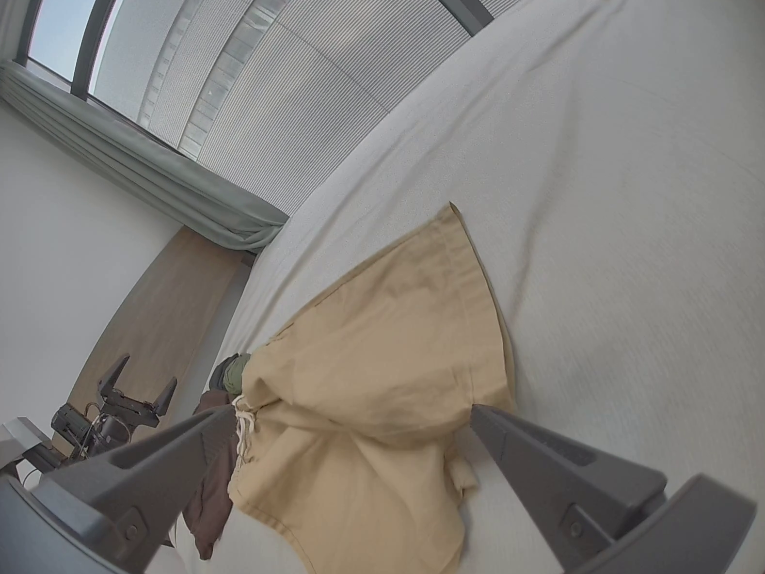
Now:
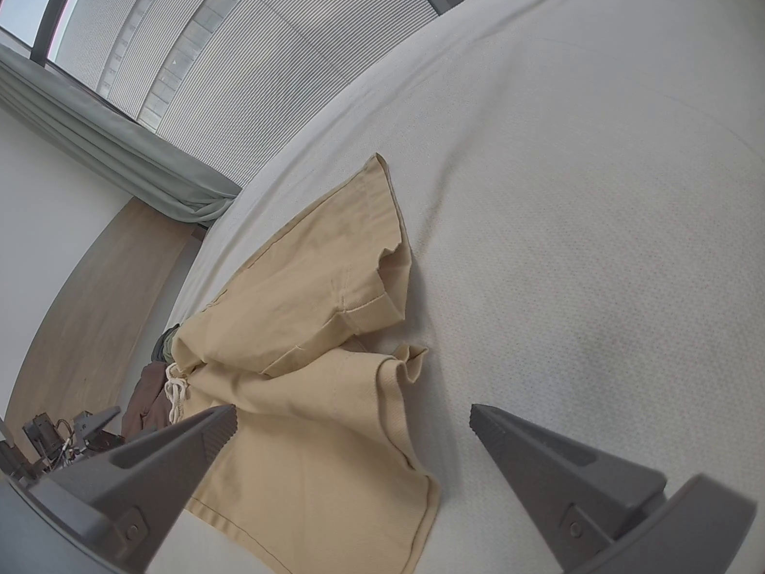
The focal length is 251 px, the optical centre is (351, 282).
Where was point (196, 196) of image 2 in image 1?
[244, 224]
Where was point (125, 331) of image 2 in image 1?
[178, 355]
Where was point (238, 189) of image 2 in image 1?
[285, 217]
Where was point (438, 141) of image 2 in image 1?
[516, 195]
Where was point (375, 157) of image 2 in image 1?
[449, 206]
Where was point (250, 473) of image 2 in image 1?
[342, 514]
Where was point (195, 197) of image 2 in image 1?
[243, 225]
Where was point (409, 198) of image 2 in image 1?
[495, 257]
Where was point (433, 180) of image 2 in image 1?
[518, 241]
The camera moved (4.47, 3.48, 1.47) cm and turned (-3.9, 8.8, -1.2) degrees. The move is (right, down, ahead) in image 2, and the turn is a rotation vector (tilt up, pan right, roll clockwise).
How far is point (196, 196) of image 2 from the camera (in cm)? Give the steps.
In image 1: (244, 224)
Lens distortion: too large to triangulate
Depth ≈ 112.2 cm
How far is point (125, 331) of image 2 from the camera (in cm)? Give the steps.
In image 1: (178, 355)
Lens distortion: too large to triangulate
Depth ≈ 78.9 cm
